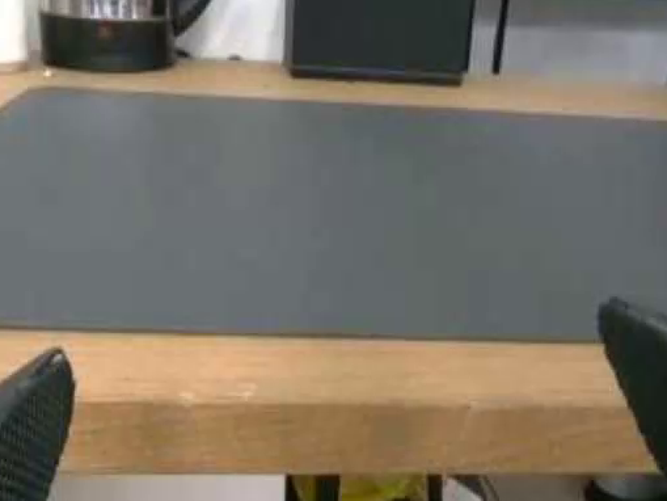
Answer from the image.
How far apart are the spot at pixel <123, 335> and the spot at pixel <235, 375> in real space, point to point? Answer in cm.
4.1 centimeters
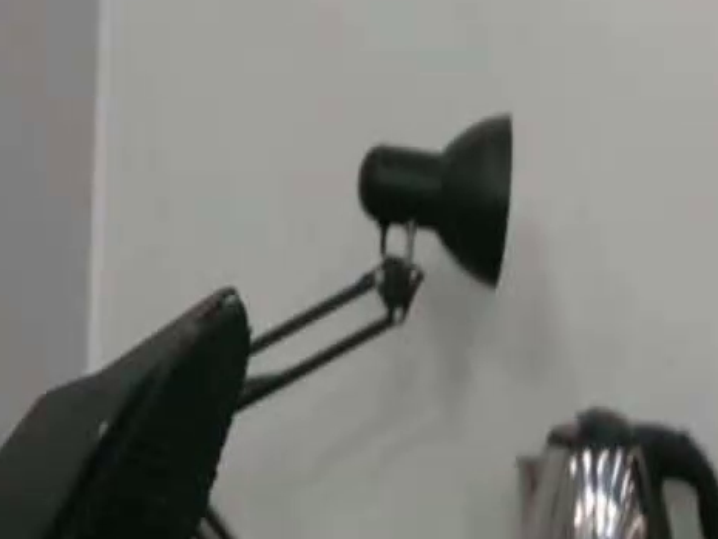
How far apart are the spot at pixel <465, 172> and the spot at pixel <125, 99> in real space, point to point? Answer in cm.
45.9 centimeters
